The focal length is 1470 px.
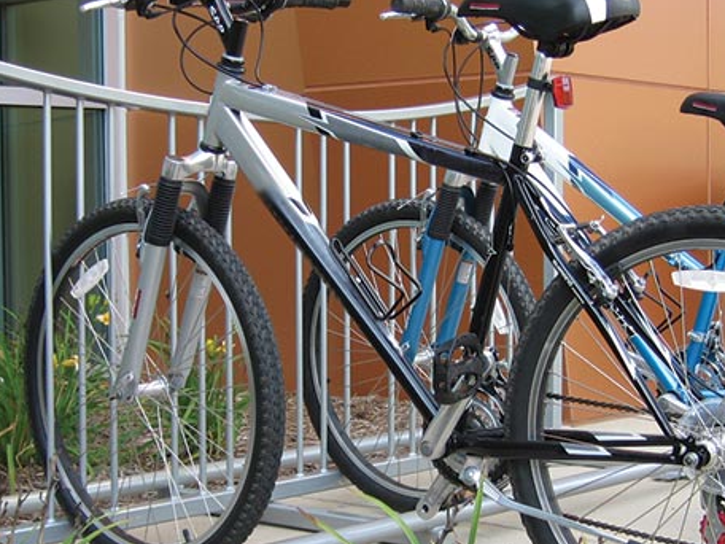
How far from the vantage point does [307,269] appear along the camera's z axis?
491 centimetres

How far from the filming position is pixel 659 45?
17.2 ft

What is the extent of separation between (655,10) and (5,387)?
282 centimetres

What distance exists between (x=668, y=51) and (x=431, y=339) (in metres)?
2.39

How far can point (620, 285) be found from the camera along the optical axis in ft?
7.75

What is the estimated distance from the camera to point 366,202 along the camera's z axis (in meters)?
5.14

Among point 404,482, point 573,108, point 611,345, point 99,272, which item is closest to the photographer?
point 611,345

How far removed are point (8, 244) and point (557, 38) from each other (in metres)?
2.98

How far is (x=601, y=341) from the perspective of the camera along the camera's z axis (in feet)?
8.74

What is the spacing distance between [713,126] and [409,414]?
2.18 metres

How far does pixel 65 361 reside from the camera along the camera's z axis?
346cm

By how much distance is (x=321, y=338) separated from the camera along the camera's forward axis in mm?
3360

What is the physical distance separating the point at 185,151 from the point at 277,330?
826 mm

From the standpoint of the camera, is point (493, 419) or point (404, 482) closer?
point (493, 419)

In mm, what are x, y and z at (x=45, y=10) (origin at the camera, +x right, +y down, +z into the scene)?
(-1083, -893, 5070)

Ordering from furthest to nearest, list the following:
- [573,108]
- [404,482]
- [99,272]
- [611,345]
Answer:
1. [573,108]
2. [404,482]
3. [99,272]
4. [611,345]

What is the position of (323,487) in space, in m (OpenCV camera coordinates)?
(-0.09, 0.52, 3.52)

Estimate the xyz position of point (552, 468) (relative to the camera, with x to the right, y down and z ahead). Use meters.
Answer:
(0.52, 0.53, 3.97)

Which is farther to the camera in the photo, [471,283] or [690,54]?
[690,54]

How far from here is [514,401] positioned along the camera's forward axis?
2.45 metres

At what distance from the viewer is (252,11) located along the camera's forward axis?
2799 mm

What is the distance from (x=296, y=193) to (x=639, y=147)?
2.66 m

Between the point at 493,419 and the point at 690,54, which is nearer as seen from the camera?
the point at 493,419
